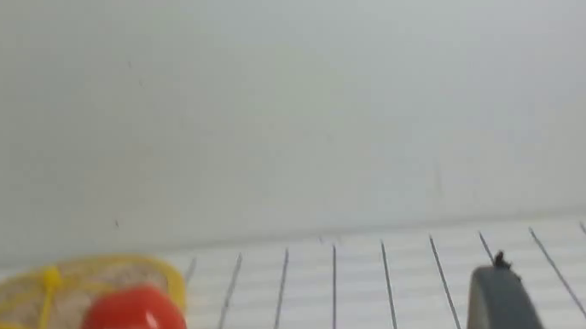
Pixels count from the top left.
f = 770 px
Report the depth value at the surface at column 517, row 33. 73.2 cm
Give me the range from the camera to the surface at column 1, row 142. 78.5 cm
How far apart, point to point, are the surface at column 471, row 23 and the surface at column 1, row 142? 48.2 cm
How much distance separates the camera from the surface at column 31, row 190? 80.3 cm
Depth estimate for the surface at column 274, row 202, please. 79.9 cm
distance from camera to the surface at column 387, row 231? 80.6 cm
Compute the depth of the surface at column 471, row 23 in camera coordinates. 73.0 cm
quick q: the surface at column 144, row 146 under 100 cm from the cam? yes
